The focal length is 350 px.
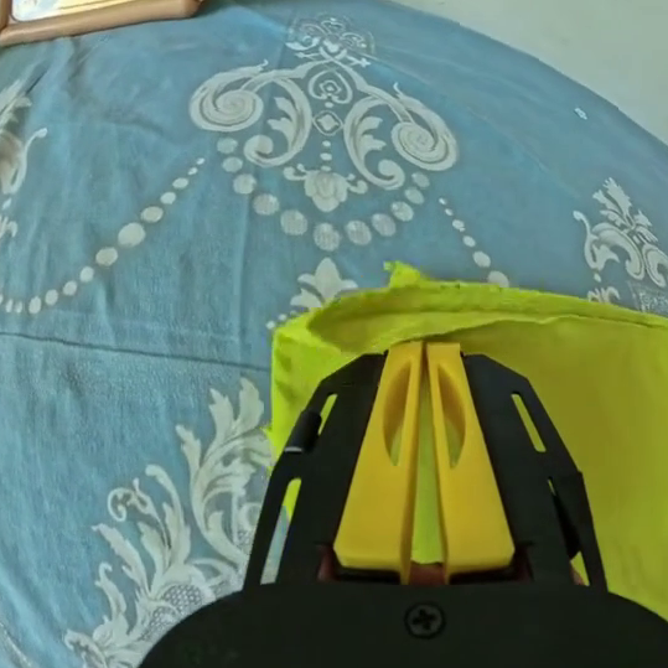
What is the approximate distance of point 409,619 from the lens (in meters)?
0.044

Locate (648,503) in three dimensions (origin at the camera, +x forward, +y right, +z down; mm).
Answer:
(214, 295, 166)

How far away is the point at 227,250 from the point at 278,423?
12.5cm

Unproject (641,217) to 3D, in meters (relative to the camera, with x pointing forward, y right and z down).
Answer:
(0.369, 0.448, -0.191)

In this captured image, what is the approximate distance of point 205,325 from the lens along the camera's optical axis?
22.3cm

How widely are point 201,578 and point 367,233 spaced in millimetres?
262

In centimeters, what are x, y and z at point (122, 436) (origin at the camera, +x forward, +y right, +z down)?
(19.2, -13.4, 5.9)

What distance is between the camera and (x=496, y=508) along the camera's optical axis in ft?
0.202

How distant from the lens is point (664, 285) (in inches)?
13.16

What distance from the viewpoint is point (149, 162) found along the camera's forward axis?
25.8 centimetres

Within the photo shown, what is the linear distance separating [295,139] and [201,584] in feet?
1.108

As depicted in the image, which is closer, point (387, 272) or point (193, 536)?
point (193, 536)

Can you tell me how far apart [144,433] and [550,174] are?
18.62 inches

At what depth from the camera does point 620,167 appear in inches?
15.67

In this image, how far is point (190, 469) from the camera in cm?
19.3

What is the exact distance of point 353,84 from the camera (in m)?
0.328

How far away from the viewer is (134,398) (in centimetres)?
20.2

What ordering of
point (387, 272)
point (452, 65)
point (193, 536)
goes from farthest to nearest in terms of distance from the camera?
point (452, 65) → point (387, 272) → point (193, 536)

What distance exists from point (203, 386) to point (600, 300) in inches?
14.78

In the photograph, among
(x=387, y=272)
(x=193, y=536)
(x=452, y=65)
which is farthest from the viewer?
(x=452, y=65)

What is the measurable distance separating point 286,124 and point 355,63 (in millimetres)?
146

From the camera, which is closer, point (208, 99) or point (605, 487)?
point (605, 487)

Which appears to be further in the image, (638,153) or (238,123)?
(638,153)
